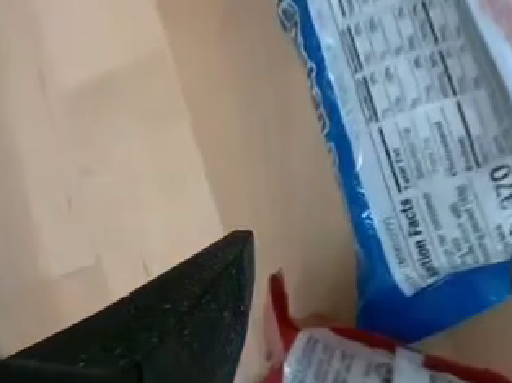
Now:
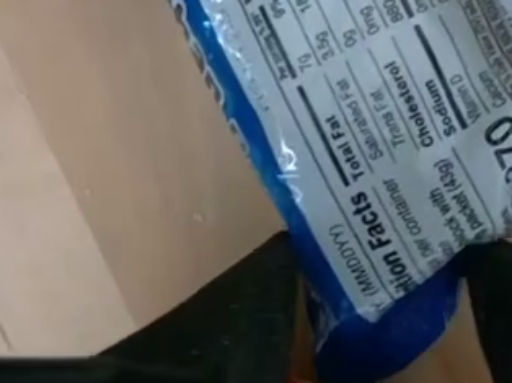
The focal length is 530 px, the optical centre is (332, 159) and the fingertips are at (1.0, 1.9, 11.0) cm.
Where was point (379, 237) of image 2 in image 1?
[415, 229]
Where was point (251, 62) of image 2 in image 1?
[352, 108]
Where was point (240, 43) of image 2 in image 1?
[347, 96]
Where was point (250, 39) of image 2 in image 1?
[353, 95]
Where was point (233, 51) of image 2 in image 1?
[342, 99]
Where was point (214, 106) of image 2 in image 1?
[316, 138]
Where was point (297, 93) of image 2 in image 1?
[378, 131]
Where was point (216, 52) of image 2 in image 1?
[330, 99]
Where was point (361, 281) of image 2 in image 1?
[399, 257]
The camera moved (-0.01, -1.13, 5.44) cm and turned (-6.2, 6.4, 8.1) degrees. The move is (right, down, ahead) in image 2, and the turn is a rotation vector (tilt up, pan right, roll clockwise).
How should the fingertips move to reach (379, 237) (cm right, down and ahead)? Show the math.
Same point in image 1: (415, 229)
Lens distortion: small
Without the rotation = (415, 229) rotated by (6.2, -6.4, -8.1) degrees = (360, 163)
Shift in y = 163 − 237 = -74 px
Pixels from centre = 163 − 159 = 4 px
Depth = (focal length × move down − pixels from centre × move ahead) / shift = (530 × (-1.13) − 4 × 5.44) / (-74) = (-598.9 − 21.76) / (-74) = -620.66 / (-74) = 8.4 cm
Right of the camera = (x − centre x) × depth / focal length = (379 − 332) × 8.4 / 530 = 0.7 cm
Down from the camera = (y − centre y) × depth / focal length = (237 − 159) × 8.4 / 530 = 1.2 cm
From the fingertips = (right, down, depth) − fingertips = (0.7, 1.2, 8.4) − (1.0, 1.9, 11.0) = (-0.3, -0.7, -2.6) cm
Between the fingers? maybe
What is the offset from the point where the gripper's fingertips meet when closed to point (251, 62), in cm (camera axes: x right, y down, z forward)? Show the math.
Same point in image 1: (352, 108)
Lens distortion: small
Without the rotation = (352, 108) rotated by (6.2, -6.4, -8.1) degrees = (281, 51)
Shift in x = 281 − 251 = 30 px
Pixels from centre = 281 − 332 = -51 px
Depth = (focal length × move right − pixels from centre × move ahead) / shift = (530 × (-0.01) − (-51) × 5.44) / 30 = (-5.3 − (-277.44)) / 30 = 272.14 / 30 = 9.1 cm
Right of the camera = (x − centre x) × depth / focal length = (251 − 332) × 9.1 / 530 = -1.4 cm
Down from the camera = (y − centre y) × depth / focal length = (62 − 159) × 9.1 / 530 = -1.7 cm
From the fingertips = (right, down, depth) − fingertips = (-1.4, -1.7, 9.1) − (1.0, 1.9, 11.0) = (-2.4, -3.6, -1.9) cm
Between the fingers? no
